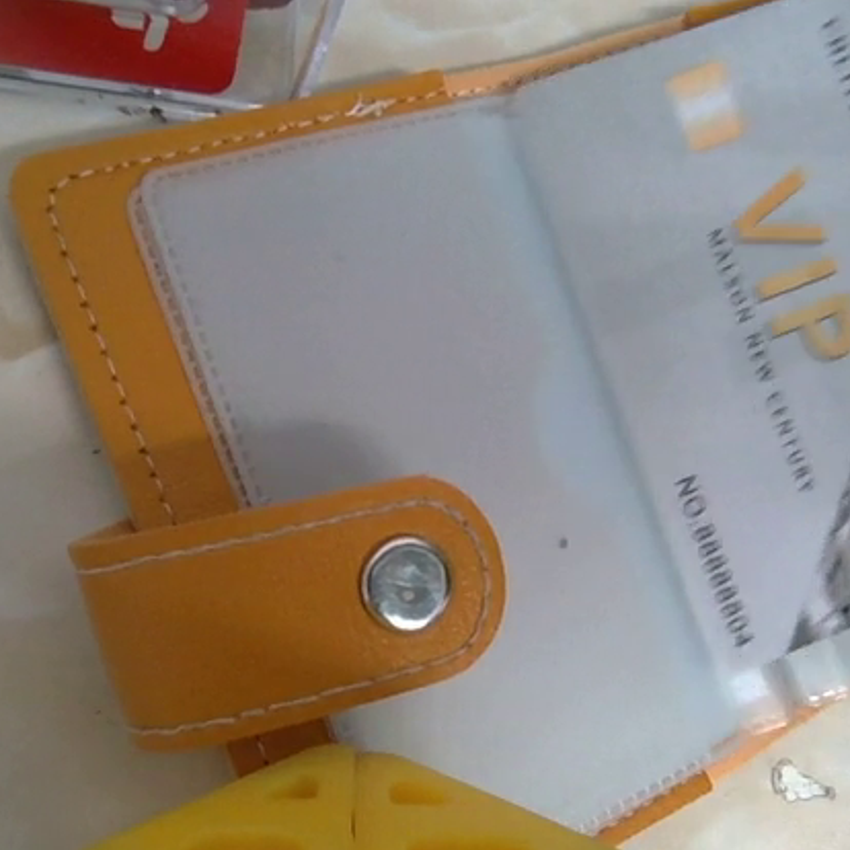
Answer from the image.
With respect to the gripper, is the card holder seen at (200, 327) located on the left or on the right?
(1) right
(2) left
(2) left

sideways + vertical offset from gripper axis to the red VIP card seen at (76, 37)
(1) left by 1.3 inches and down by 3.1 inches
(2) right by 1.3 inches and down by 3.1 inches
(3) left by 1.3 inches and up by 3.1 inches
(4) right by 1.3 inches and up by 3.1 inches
(3) left by 1.3 inches and up by 3.1 inches

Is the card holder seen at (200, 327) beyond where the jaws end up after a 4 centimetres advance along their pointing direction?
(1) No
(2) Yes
(1) No

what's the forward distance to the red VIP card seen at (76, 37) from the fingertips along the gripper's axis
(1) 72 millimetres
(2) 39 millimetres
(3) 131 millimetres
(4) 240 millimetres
(2) 39 millimetres

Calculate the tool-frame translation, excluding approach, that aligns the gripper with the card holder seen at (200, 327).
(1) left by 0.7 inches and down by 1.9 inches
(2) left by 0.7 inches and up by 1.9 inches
(2) left by 0.7 inches and up by 1.9 inches

